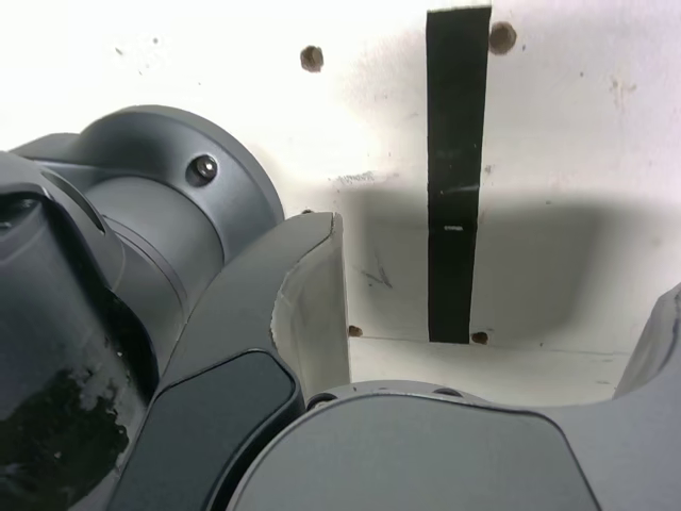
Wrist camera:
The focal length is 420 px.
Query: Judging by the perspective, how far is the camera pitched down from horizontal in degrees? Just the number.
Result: 53
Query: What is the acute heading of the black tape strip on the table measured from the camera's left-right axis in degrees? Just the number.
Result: 83
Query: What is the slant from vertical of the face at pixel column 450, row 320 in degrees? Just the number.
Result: 89
